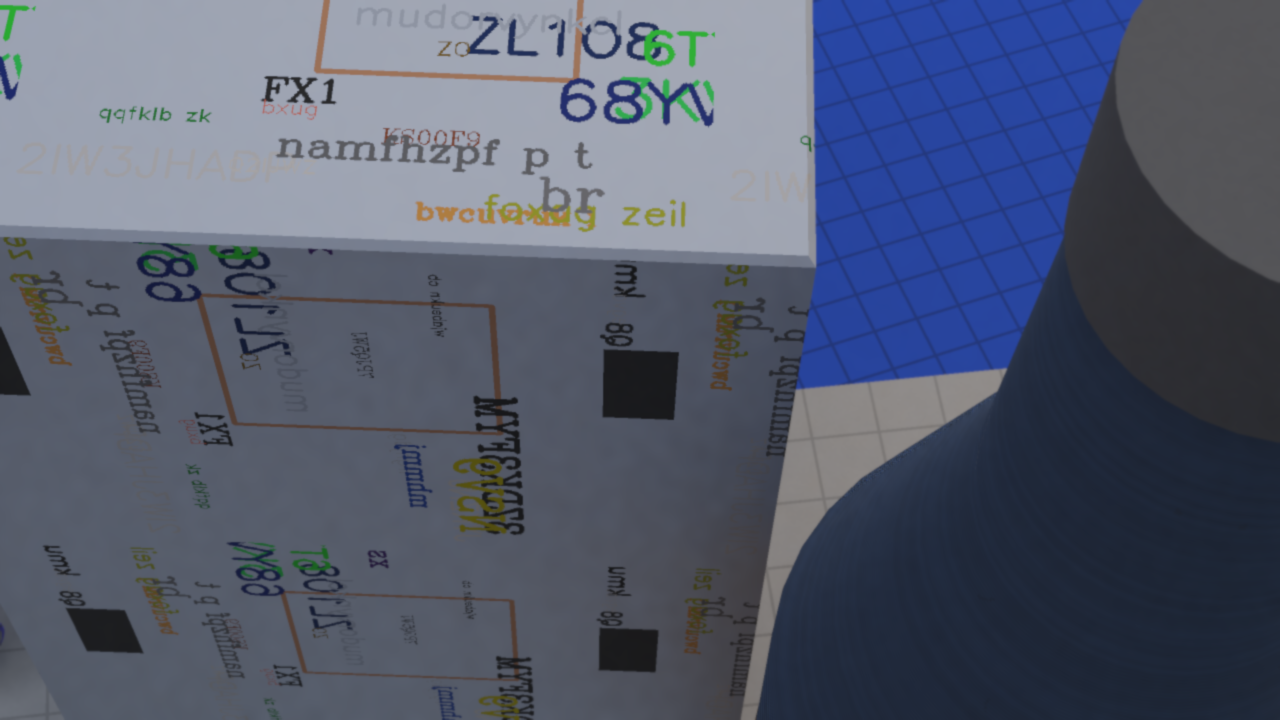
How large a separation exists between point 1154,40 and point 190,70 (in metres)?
0.11

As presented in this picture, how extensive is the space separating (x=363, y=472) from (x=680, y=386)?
4.1cm

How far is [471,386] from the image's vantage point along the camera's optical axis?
22.3 cm

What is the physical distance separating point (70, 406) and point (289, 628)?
0.192 feet

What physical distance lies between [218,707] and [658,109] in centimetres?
13.2

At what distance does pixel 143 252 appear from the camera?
20.4 cm

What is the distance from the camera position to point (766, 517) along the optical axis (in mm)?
247

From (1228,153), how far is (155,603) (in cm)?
17.5

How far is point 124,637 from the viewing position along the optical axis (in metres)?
0.28

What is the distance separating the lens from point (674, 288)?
0.676 ft

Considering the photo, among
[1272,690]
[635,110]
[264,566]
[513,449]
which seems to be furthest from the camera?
[264,566]

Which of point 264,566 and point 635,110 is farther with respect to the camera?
point 264,566

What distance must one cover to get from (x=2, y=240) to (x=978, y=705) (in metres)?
0.10

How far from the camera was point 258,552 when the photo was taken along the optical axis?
258 mm

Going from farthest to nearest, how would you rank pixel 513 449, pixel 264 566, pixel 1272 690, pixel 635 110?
pixel 264 566 > pixel 513 449 > pixel 635 110 > pixel 1272 690

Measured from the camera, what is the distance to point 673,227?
0.20m

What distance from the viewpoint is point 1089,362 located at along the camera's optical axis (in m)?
0.15

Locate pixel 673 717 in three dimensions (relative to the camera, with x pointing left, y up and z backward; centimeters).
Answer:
(-0.5, -5.0, -30.0)

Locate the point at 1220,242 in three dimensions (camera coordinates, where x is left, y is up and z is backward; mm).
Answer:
(-35, 7, -130)

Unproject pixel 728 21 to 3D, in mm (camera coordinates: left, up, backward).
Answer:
(-9, 34, -216)

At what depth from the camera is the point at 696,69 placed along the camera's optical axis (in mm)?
213

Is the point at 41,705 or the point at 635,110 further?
the point at 41,705
